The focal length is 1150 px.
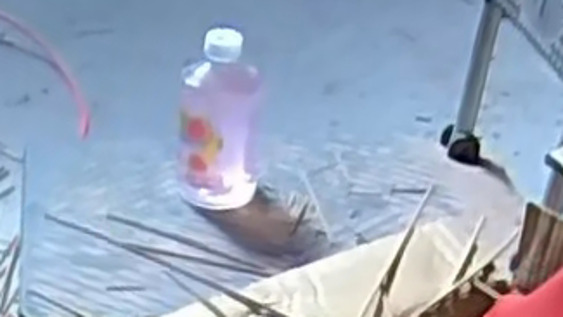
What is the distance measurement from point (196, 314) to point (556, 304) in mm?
595

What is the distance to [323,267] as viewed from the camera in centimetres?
95.4

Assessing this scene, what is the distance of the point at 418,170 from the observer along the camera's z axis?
135.8 cm

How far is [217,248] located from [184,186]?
0.096 m

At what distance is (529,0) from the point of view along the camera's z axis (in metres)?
1.270

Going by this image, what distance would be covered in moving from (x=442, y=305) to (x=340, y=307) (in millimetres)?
93

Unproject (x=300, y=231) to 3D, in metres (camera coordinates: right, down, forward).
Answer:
(0.020, 0.079, 1.246)

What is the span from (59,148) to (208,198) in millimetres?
218

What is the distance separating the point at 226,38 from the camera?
1209 millimetres

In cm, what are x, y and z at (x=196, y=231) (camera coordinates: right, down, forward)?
(-9.2, 7.8, 123.3)

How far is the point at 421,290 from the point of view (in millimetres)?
979

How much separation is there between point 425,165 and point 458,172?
3.9 cm

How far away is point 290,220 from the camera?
1.258m

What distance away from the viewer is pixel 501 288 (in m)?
1.005

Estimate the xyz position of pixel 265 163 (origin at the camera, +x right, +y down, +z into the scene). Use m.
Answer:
(-0.019, 0.006, 1.339)

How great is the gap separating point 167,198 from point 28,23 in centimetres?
62.5

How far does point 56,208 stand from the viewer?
1257 millimetres

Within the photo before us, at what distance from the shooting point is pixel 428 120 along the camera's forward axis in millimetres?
1655
